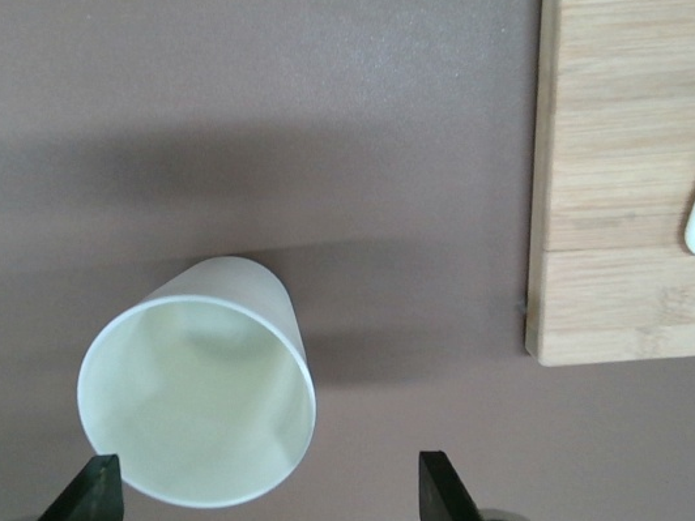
does the gripper's pointing line pass within 2.3 cm of the cup
Answer yes or no. No
Relative to where the hand is now, is the wooden board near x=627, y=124 left or right? Reply in plain English. Compared with the jaws, the wooden board is off to the right.
On the wrist camera, does the arm need to shift up or down to be pointed dead at the wooden board? Reply in plain English. In image space, the end effector points at the wooden board after moving up.
How far forward of the tool tip is the wooden board, along the tool axis? Reply in plain English. The gripper's remaining advance to be level with the wooden board is 4.4 cm.
